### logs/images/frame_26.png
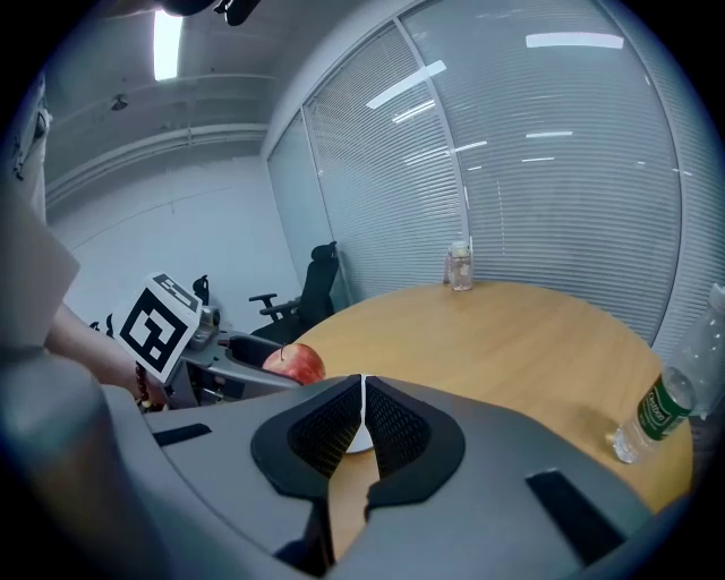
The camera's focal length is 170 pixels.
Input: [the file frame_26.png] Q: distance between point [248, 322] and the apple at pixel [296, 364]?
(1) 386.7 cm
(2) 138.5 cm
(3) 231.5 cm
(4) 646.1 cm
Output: 3
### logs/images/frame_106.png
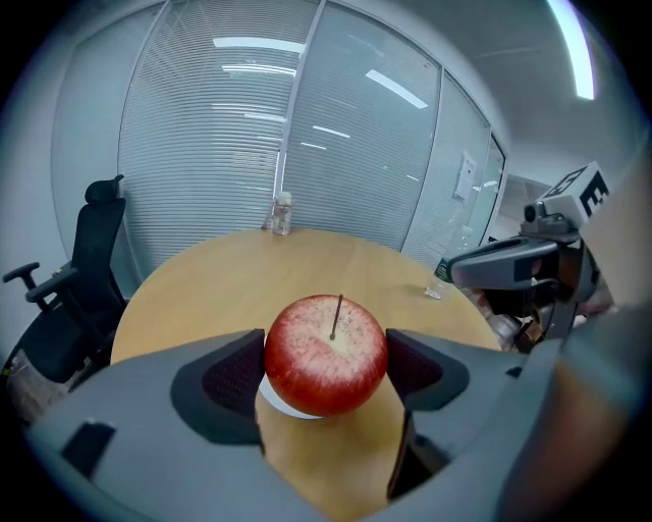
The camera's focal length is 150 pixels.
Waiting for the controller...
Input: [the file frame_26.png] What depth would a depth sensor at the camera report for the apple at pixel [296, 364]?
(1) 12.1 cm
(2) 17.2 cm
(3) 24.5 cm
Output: 2
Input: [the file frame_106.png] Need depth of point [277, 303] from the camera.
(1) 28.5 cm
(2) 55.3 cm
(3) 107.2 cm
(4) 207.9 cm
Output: 1
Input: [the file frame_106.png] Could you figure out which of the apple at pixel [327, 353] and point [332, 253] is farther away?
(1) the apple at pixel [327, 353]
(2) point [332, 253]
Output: 2
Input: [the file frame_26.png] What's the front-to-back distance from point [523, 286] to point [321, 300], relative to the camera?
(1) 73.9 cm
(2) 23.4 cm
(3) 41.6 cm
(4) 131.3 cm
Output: 1
